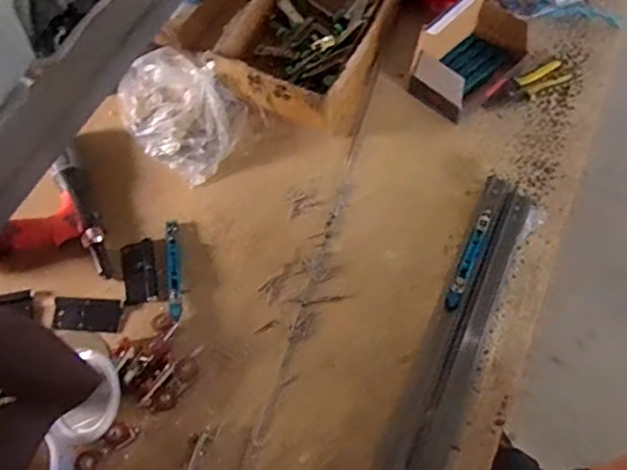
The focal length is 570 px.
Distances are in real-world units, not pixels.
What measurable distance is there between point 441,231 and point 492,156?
0.537ft

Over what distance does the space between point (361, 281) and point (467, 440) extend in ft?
0.842

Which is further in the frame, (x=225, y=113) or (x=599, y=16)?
(x=599, y=16)

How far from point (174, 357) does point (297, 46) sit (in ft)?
1.922

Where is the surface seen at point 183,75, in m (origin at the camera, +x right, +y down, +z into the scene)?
(-0.216, -0.266, 0.946)

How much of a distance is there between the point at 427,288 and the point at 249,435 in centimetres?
32.4

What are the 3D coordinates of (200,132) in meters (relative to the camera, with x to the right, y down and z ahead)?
(-0.181, -0.164, 0.912)

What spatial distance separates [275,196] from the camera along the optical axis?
90.7cm

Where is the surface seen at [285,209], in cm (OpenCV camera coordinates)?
(-4.4, -4.1, 89.4)

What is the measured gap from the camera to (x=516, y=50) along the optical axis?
38.72 inches

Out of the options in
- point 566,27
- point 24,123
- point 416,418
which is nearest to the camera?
point 24,123

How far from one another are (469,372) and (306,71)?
21.57 inches

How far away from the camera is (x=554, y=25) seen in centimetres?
105.8

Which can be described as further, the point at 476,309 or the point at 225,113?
the point at 225,113

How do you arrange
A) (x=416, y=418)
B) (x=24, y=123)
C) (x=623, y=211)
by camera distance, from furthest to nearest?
(x=623, y=211), (x=416, y=418), (x=24, y=123)

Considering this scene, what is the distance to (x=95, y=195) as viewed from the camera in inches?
35.35

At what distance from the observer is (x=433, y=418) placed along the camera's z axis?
736 mm

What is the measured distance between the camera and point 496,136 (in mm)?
941

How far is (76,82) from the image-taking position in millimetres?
626

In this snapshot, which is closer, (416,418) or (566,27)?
(416,418)

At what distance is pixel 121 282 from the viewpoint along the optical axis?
2.779ft

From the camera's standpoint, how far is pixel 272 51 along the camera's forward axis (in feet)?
3.311

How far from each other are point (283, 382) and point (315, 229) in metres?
0.241
